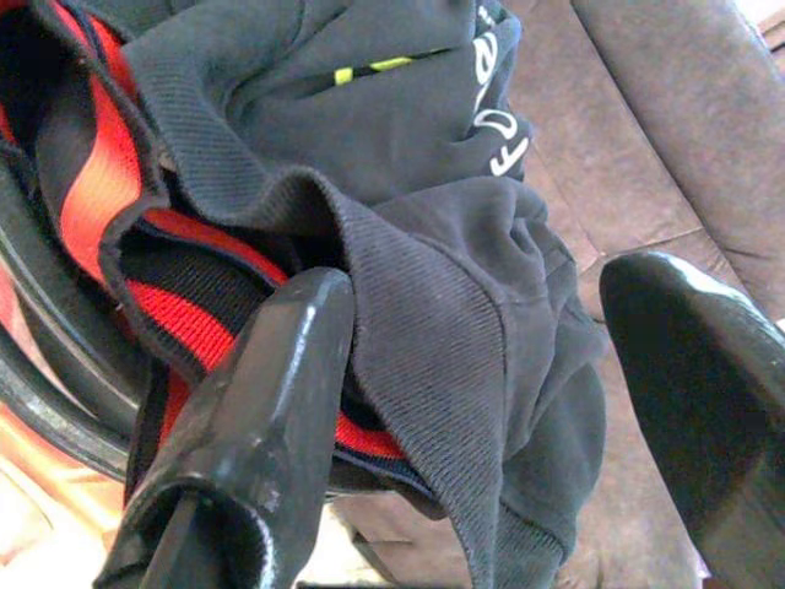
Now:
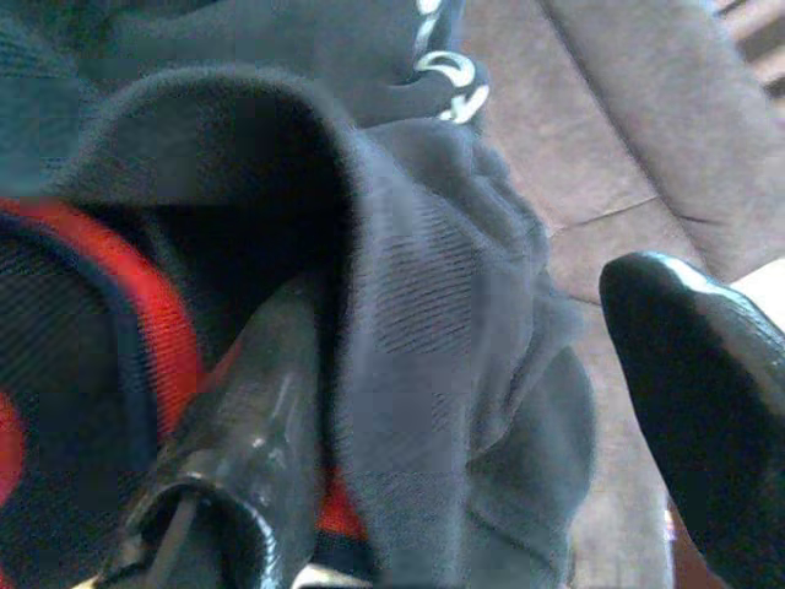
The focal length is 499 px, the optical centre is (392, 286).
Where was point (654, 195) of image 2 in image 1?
[698, 227]
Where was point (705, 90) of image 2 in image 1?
[755, 126]
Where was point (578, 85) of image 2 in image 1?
[624, 119]
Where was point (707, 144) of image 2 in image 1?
[755, 178]
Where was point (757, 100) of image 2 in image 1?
out of view
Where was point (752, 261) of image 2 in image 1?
out of view
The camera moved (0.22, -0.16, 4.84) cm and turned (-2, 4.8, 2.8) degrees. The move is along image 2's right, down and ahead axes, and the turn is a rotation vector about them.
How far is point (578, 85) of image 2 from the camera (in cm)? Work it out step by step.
In image 1: (624, 119)
Lens distortion: small
With the camera's turn undone = (624, 119) rotated by (2, -4.8, -2.8) degrees = (569, 95)
Shift in y = 95 - 85 = 10 px
Pixels from centre = 95 - 286 = -191 px
Depth = (focal length · move down - pixels from centre · move ahead) / shift = (499 · (-0.16) - (-191) · 4.84) / 10 = (-79.84 - (-924.44)) / 10 = 844.6 / 10 = 84.5 cm
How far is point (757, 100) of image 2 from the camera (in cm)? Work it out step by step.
In image 1: out of view, so can't triangulate
Depth by eye ≈ 85.0 cm
